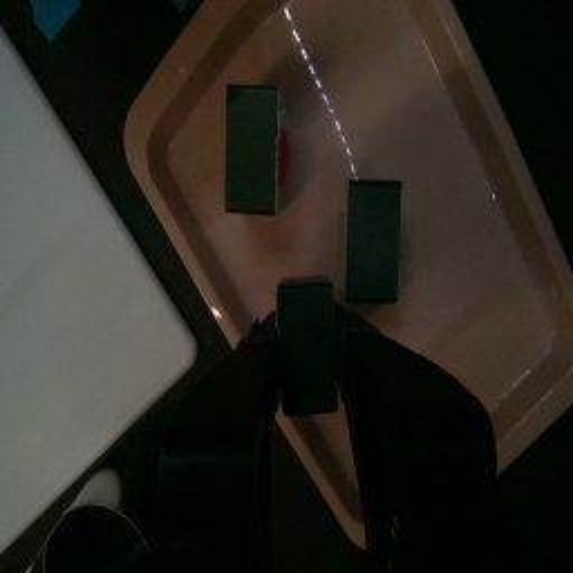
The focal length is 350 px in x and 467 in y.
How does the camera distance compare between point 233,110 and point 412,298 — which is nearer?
point 233,110

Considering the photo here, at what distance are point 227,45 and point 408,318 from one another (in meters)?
0.131

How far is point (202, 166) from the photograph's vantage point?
0.171 metres

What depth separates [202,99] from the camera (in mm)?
166

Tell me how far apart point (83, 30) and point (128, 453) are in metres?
0.164

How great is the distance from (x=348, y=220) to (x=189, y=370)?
106 millimetres

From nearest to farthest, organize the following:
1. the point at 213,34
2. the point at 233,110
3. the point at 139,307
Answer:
the point at 233,110
the point at 213,34
the point at 139,307

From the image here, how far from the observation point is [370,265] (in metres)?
0.136

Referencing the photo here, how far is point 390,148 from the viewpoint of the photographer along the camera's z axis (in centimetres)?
16.6

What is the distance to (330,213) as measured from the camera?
171 mm

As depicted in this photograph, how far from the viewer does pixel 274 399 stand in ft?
0.364

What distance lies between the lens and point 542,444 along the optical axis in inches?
7.22

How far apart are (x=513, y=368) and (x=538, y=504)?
0.204 ft

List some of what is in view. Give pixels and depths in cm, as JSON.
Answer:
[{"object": "pink tray", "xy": [480, 271], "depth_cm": 17.2}]

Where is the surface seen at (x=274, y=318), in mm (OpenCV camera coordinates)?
(-6, 9, 132)

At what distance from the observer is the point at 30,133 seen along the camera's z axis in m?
0.172

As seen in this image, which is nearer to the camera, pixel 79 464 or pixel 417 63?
pixel 417 63

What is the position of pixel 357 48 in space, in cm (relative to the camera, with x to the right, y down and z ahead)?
(3.2, -8.3, 16.1)
